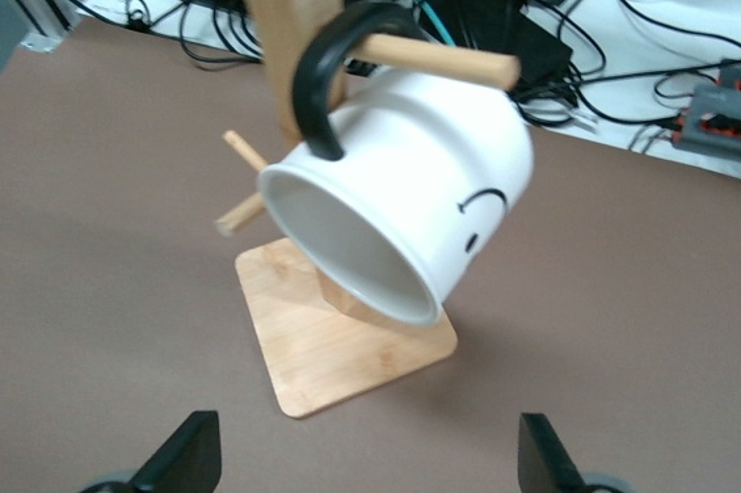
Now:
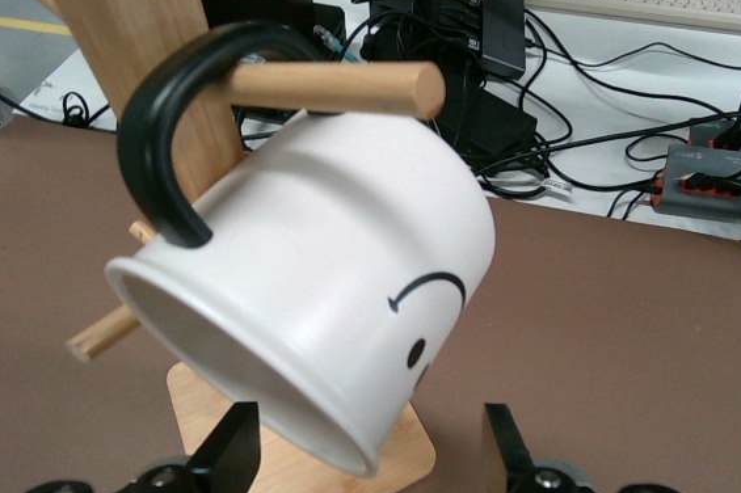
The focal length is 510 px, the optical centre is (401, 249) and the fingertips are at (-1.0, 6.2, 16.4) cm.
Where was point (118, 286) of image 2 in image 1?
[264, 183]
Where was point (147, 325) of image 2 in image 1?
[272, 213]
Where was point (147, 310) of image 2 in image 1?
[279, 201]
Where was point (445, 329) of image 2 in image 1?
[490, 229]
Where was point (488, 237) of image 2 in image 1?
[528, 167]
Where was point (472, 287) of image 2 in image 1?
[513, 202]
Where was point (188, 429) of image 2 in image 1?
[254, 305]
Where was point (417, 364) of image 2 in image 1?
[471, 250]
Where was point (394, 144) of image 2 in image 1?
[469, 97]
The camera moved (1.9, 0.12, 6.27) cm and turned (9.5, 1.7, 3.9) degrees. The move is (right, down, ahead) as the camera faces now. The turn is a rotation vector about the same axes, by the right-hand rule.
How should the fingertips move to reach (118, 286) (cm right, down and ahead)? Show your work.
Match in image 1: (264, 183)
Lens distortion: small
Without the rotation = (264, 183) rotated by (-9.5, -1.7, -3.9) degrees = (247, 278)
Shift in x = 247 - 118 = 129 px
Pixels from centre = 247 - 401 = -154 px
Depth = (focal length * move right - pixels from centre * move ahead) / shift = (510 * 1.9 - (-154) * 6.27) / 129 = (969 - (-965.58)) / 129 = 1934.58 / 129 = 15.0 cm
Right of the camera = (x - centre x) * depth / focal length = (118 - 401) * 15.0 / 510 = -8.3 cm
Down from the camera = (y - centre y) * depth / focal length = (286 - 249) * 15.0 / 510 = 1.1 cm
Offset = (right, down, depth) - fingertips = (-8.3, 1.1, 15.0) - (-1.0, 6.2, 16.4) = (-7.3, -5.1, -1.4) cm
Between the fingers? no
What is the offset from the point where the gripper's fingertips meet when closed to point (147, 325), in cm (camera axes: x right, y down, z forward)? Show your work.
Match in image 1: (272, 213)
Lens distortion: small
Without the rotation = (272, 213) rotated by (-9.5, -1.7, -3.9) degrees = (256, 307)
Shift in x = 256 - 147 = 109 px
Pixels from centre = 256 - 401 = -145 px
Depth = (focal length * move right - pixels from centre * move ahead) / shift = (510 * 1.9 - (-145) * 6.27) / 109 = (969 - (-909.15)) / 109 = 1878.15 / 109 = 17.2 cm
Right of the camera = (x - centre x) * depth / focal length = (147 - 401) * 17.2 / 510 = -8.6 cm
Down from the camera = (y - centre y) * depth / focal length = (325 - 249) * 17.2 / 510 = 2.6 cm
Offset = (right, down, depth) - fingertips = (-8.6, 2.6, 17.2) - (-1.0, 6.2, 16.4) = (-7.6, -3.6, 0.8) cm
Between the fingers? no
